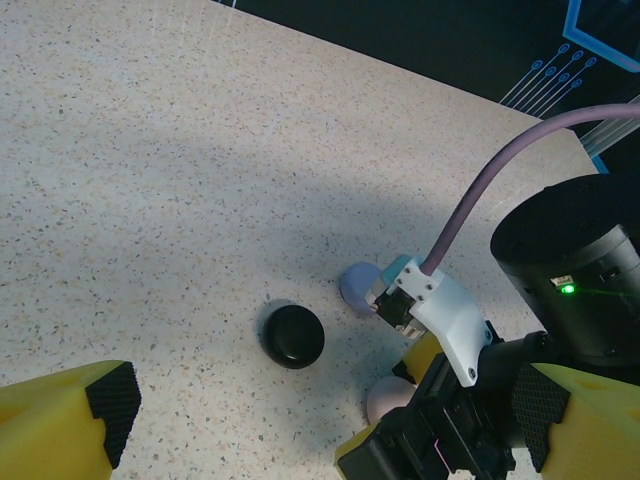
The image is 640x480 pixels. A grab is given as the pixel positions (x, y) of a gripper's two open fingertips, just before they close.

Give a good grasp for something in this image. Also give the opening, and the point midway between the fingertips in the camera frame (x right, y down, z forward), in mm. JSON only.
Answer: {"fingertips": [[262, 304], [318, 376]], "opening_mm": 71, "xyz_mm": [-24, 79, 306]}

